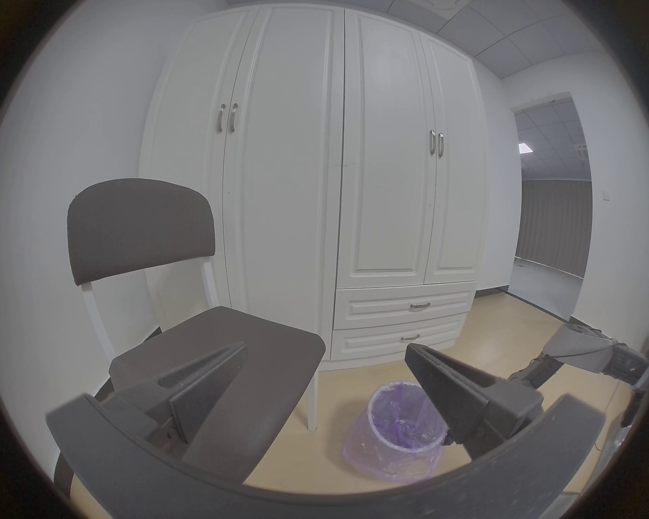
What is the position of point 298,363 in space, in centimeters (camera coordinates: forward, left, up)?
(29.6, 4.8, -19.3)

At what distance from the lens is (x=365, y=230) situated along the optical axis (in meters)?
0.61

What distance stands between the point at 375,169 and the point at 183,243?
2.084ft

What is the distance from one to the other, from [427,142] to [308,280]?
72.1 cm

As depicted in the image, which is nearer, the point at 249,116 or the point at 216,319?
the point at 216,319

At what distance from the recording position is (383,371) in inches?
29.81

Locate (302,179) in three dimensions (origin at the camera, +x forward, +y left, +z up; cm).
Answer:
(54.1, 7.2, 26.5)

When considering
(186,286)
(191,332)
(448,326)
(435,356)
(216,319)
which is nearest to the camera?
(435,356)

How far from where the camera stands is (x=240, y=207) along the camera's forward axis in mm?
535

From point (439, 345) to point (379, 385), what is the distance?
458 mm

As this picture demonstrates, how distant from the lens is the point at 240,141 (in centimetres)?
47.9

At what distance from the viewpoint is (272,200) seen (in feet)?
1.79

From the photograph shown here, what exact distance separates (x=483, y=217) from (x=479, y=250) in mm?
166

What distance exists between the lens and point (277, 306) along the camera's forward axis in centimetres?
63.9

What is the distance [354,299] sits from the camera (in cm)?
67.2

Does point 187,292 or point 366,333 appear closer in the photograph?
point 187,292

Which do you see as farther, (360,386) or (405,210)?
(360,386)

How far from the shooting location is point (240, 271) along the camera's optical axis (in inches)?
23.16

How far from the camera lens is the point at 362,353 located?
0.76 meters

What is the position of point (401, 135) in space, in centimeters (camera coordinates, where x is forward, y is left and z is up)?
(54.0, -29.0, 47.0)

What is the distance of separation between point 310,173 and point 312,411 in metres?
0.75

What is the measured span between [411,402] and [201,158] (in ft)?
3.47

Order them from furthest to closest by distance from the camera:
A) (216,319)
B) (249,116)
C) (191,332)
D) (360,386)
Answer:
(360,386), (249,116), (216,319), (191,332)
